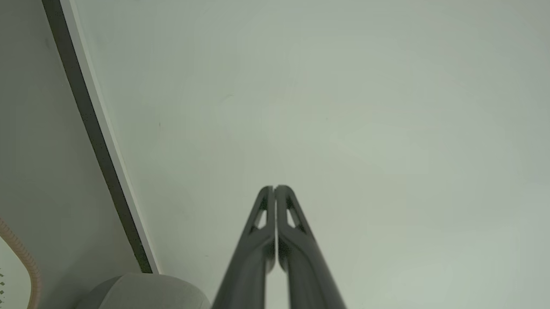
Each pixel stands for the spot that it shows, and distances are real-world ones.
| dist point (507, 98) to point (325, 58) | 445 millimetres. |
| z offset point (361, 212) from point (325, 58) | 196 millimetres. |
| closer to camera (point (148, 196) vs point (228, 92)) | Point (228, 92). |
